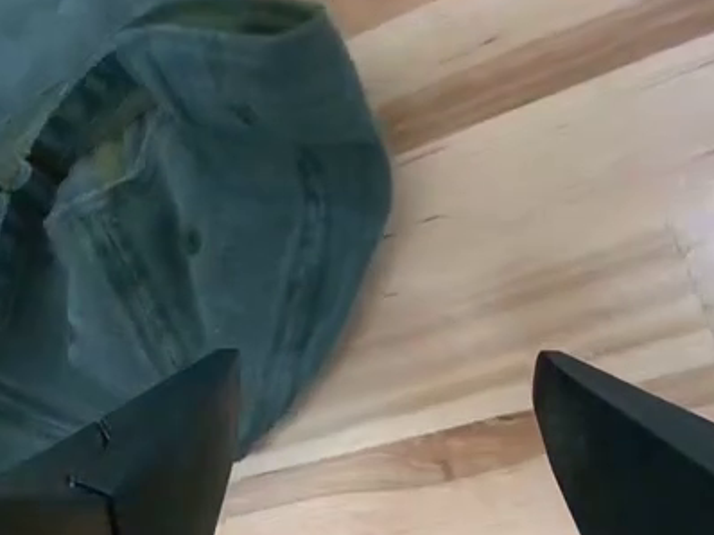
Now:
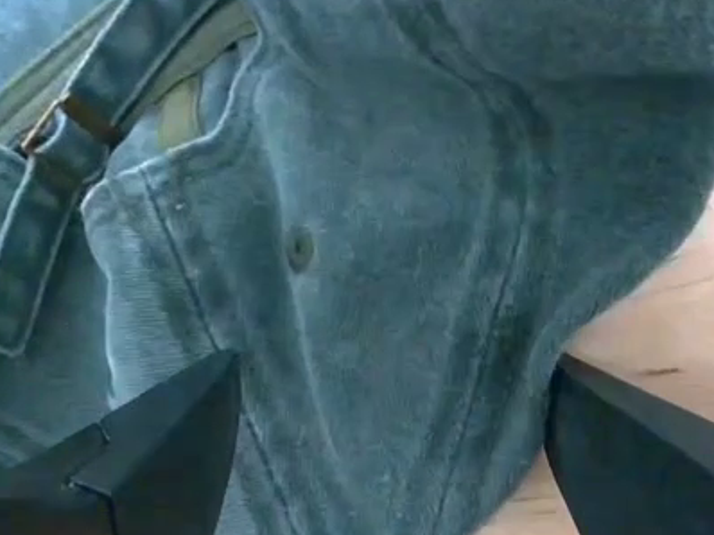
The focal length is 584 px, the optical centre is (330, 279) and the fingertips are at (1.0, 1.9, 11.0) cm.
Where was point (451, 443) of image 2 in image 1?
[285, 342]
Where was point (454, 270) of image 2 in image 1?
[285, 247]
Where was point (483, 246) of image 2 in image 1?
[299, 233]
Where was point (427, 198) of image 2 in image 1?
[265, 207]
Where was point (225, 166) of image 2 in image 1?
[142, 192]
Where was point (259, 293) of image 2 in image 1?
[168, 269]
